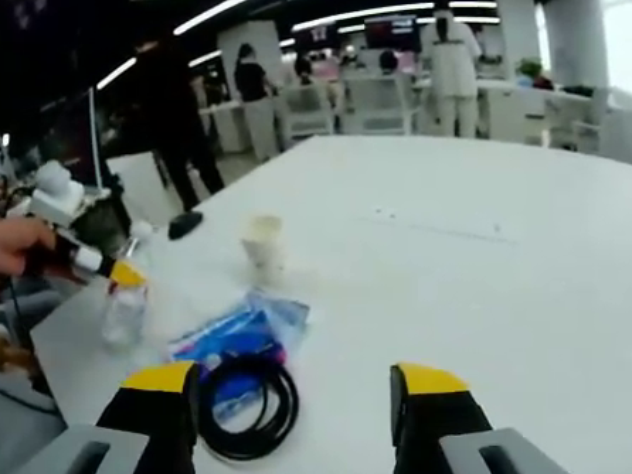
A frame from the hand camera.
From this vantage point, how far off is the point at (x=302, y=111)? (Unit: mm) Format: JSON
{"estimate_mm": 2794}
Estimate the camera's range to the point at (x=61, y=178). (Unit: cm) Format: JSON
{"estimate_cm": 26.2}
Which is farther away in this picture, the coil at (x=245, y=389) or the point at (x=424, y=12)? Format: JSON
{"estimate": "point at (x=424, y=12)"}
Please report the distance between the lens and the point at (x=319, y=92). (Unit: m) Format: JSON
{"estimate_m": 2.614}
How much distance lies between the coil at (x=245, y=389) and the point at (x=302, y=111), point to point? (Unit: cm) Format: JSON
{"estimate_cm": 288.2}
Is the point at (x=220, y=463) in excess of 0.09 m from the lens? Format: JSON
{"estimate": true}
